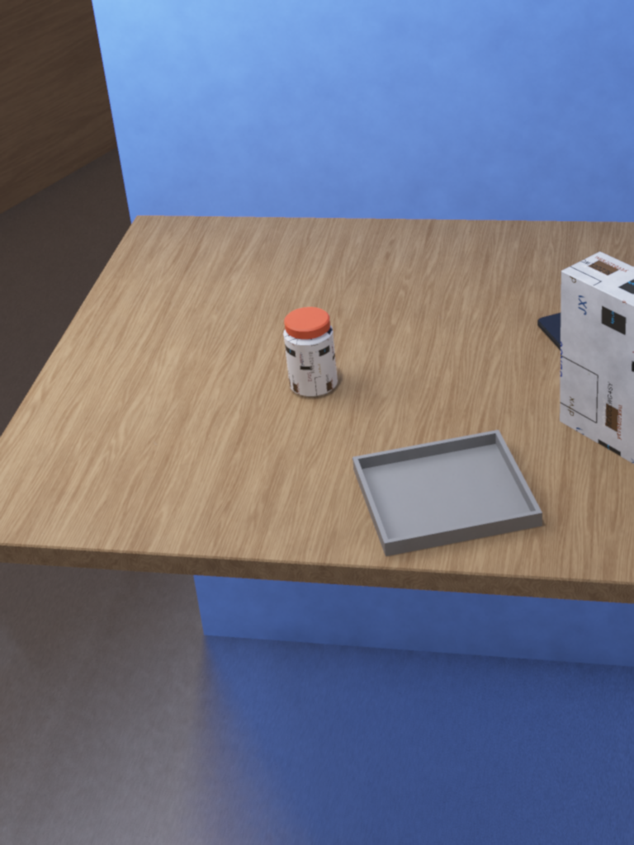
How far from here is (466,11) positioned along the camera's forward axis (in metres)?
2.038

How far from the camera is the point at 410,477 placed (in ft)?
5.624

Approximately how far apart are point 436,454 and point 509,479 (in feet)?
0.322

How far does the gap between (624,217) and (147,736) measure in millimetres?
1232

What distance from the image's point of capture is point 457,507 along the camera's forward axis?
1.661 metres

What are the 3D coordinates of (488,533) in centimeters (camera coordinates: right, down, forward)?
(18.6, 12.1, 161.9)

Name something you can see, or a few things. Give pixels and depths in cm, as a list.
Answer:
- jar [309,351]: 182.6 cm

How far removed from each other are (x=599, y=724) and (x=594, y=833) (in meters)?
0.236

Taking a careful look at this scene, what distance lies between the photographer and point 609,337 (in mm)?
1645

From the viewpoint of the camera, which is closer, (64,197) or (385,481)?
(385,481)

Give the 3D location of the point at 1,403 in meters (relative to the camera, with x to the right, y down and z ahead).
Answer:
(-0.757, -0.047, 3.571)

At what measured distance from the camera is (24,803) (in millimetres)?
2541

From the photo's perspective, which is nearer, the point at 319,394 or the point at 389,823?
the point at 319,394

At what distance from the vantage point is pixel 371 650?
2.772 m

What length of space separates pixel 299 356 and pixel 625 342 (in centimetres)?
41.3

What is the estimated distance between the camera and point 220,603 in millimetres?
2788

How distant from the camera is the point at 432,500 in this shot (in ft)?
5.499

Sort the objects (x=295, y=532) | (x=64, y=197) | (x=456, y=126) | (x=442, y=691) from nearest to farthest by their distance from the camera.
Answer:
(x=295, y=532) < (x=456, y=126) < (x=442, y=691) < (x=64, y=197)
